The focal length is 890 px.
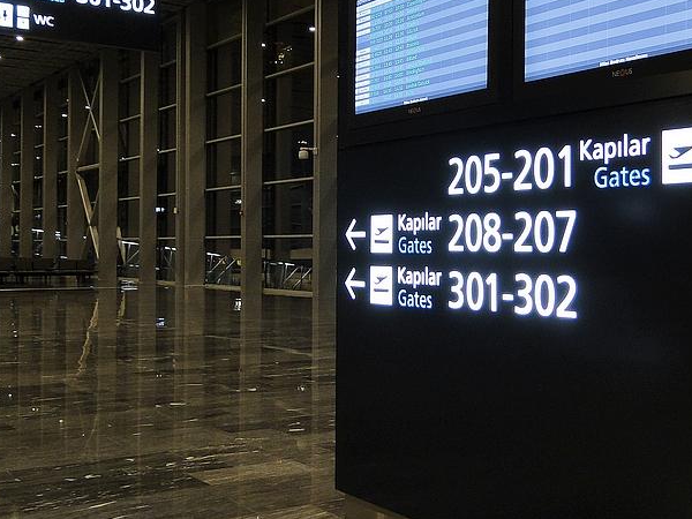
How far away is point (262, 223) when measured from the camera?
23.0m

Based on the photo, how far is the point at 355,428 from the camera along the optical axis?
421 cm

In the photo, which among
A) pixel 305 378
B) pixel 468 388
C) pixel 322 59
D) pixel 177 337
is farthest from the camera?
pixel 322 59

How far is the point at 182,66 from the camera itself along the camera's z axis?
26552 millimetres

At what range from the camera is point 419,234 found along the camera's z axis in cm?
373

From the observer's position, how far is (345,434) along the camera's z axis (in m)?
4.29

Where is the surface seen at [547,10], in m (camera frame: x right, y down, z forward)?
(0.72, -0.89, 3.14)

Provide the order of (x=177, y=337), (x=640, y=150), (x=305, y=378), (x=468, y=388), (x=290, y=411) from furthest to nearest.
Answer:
(x=177, y=337)
(x=305, y=378)
(x=290, y=411)
(x=468, y=388)
(x=640, y=150)

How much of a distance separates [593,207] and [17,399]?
6.24 m

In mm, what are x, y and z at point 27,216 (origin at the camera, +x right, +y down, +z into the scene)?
(-13592, -1866, 39306)

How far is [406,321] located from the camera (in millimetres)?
3826

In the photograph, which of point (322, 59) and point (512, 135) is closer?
point (512, 135)

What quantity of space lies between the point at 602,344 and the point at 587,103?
2.66ft

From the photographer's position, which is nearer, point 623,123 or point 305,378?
point 623,123

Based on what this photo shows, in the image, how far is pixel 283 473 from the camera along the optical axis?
5.24m

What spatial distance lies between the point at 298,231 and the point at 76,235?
14725mm

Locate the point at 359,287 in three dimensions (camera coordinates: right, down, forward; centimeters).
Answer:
(6, 13, 412)

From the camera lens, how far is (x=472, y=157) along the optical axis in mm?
3447

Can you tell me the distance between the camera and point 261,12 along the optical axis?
23182mm

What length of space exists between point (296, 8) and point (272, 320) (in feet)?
31.2

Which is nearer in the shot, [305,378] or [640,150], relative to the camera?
[640,150]

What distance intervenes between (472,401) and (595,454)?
64 cm

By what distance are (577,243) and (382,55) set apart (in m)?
1.43
